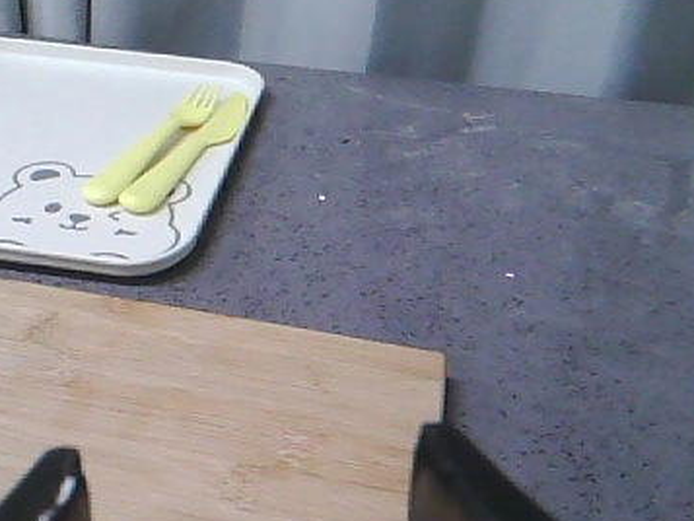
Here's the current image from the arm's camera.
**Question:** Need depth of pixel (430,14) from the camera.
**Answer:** 72.4 cm.

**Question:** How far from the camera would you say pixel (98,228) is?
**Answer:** 49.3 cm.

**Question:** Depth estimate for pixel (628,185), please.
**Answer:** 59.7 cm.

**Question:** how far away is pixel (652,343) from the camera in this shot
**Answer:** 46.4 cm.

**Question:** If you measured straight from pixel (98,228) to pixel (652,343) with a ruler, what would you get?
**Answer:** 27.7 cm.

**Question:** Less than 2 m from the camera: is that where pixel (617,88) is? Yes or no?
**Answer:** Yes.

